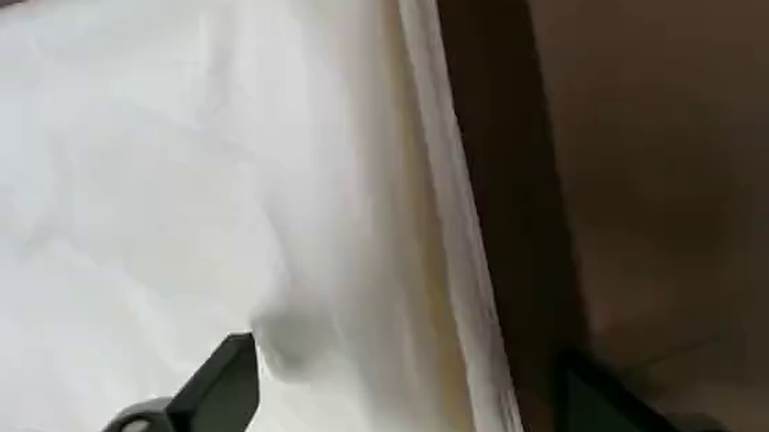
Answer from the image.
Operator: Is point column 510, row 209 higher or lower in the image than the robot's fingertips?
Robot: Higher.
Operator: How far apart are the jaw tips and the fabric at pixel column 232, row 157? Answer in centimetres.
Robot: 7.3 centimetres.
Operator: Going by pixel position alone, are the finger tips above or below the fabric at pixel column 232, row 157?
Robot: Below.
